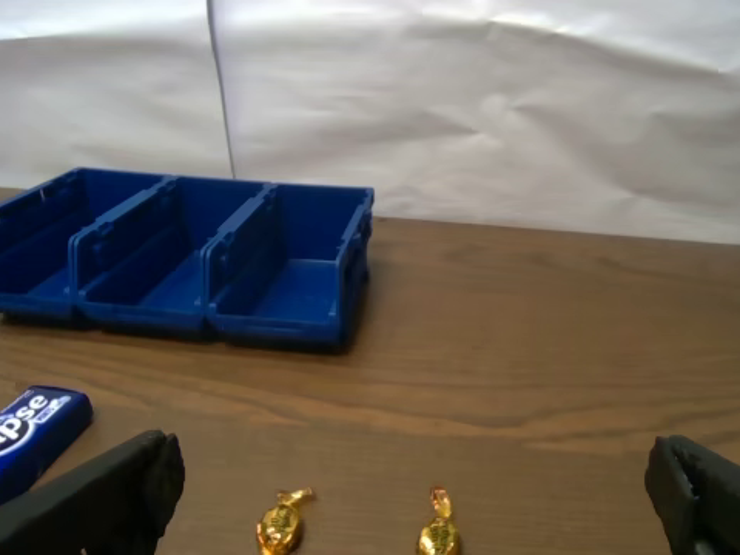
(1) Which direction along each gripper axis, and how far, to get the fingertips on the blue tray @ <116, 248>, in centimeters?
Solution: 24.5 to the left, 9.1 down, 28.3 forward
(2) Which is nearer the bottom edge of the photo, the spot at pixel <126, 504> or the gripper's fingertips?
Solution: The spot at pixel <126, 504>.
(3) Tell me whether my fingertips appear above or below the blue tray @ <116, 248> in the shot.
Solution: Below.
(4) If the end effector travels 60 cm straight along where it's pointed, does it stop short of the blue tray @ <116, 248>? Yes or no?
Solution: No.
